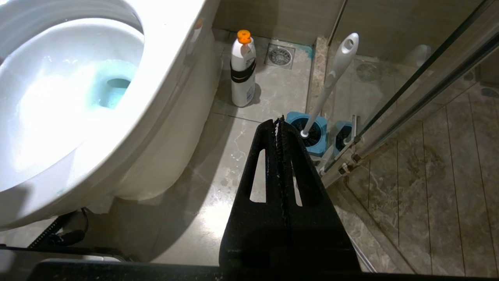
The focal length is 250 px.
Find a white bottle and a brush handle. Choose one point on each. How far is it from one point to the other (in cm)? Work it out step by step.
White bottle: pixel (243, 59), depth ≈ 62.6 cm
Brush handle: pixel (347, 50), depth ≈ 36.5 cm
Gap in the image plane ≈ 17.3 cm
Depth gap = 62.6 - 36.5 = 26.1 cm
Distance = √(gap in the image plane² + depth gap²) = √(17.3² + 26.1²) = 31.3 cm
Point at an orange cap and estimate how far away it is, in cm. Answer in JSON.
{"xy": [243, 33], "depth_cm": 57.9}
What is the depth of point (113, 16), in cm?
48.5
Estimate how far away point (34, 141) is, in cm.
45.6
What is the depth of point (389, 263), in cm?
59.7
